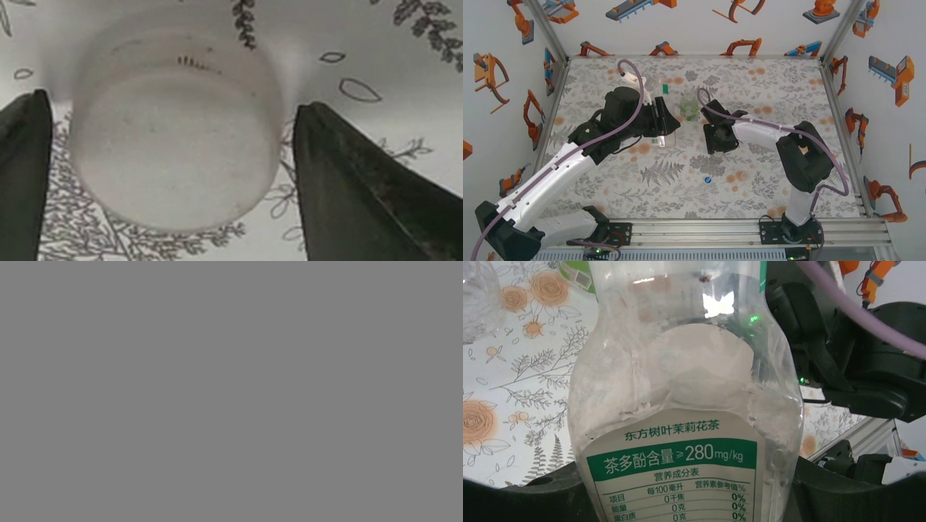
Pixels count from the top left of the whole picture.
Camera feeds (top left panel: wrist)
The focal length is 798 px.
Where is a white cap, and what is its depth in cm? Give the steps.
Position in the image: (176, 140)
Endpoints: (76, 91), (279, 159)
Size in the image = sqrt((279 - 76)^2 + (159 - 91)^2) = 214 px
Actual size: about 3.8 cm
Distance from the camera = focal length * actual size / size in the image = 798 * 3.8 / 214 = 14.2 cm
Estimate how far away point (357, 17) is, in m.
0.141
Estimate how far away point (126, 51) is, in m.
0.145
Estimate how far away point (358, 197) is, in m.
0.097
